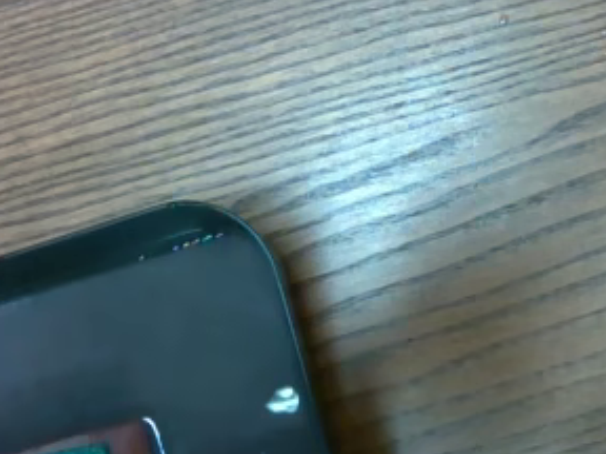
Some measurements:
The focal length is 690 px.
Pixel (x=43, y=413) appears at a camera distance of 23.6 cm.
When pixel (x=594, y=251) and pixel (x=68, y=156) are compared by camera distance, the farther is pixel (x=68, y=156).
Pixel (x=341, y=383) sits 21.9 cm from the camera.
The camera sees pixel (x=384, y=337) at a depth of 21.7 cm.
